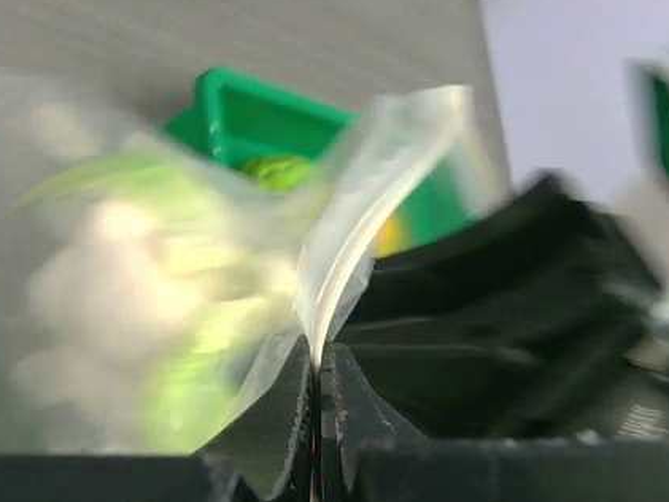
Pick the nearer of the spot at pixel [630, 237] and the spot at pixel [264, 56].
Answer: spot at pixel [630, 237]
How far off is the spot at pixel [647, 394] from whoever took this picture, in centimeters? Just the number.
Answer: 17.1
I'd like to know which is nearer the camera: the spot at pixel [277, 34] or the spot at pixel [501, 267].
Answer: spot at pixel [501, 267]
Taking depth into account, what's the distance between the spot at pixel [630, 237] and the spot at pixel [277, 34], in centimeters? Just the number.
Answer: 41.5
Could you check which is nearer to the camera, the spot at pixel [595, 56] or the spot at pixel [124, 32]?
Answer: spot at pixel [124, 32]
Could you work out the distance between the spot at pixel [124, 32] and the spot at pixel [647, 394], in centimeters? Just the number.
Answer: 37.1
